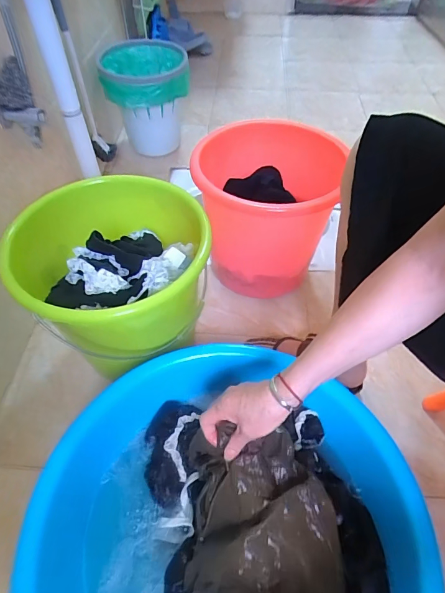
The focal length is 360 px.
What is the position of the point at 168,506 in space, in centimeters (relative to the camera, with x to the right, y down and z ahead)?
(-8.2, 31.8, 54.6)

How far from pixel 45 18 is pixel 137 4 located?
763mm

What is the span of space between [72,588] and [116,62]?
49.60 inches

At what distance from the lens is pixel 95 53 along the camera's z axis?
3.272 feet

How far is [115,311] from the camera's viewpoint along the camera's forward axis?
484 mm

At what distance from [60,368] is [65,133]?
541 millimetres

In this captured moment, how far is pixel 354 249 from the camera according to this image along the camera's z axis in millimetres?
503

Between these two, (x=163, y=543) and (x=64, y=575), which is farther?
(x=163, y=543)

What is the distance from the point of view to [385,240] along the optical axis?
0.48 meters

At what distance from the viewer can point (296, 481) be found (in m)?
0.46

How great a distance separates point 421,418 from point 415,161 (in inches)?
19.91

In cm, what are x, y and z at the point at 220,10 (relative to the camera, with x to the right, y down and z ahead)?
(-1.0, -133.9, 168.7)

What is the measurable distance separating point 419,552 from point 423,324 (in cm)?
30.1

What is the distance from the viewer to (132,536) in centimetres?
52.8

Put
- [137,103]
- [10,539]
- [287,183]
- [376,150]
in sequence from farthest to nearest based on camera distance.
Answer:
[137,103], [287,183], [10,539], [376,150]

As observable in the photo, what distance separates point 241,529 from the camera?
1.407 ft

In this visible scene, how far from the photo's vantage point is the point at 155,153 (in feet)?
3.95

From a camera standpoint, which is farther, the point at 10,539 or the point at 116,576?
the point at 10,539

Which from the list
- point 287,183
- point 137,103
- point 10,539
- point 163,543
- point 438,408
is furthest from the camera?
point 137,103

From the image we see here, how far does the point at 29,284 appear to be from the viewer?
2.108 feet

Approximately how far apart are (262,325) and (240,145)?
0.41 metres

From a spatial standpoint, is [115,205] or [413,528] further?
[115,205]

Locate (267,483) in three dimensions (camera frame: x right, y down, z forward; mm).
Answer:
(57, 236, 453)
